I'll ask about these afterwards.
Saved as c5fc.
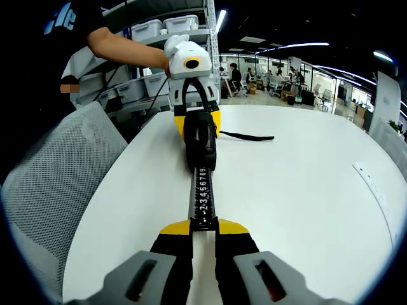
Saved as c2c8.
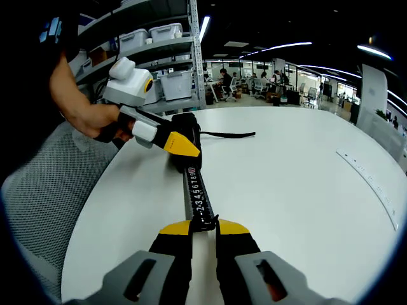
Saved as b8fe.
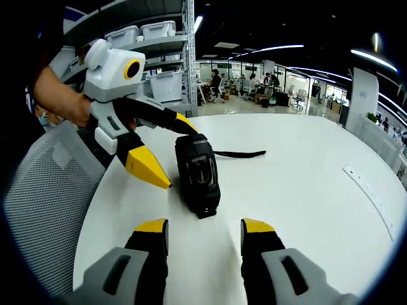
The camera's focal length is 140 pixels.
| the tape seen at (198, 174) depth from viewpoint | 0.15 metres |
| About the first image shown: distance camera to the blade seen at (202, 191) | 0.15 metres |
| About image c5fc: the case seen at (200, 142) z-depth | 0.18 metres |
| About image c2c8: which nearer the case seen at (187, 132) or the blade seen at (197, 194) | the blade |
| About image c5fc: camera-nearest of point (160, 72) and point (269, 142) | point (269, 142) |
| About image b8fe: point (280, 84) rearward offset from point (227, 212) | 4.46 metres |
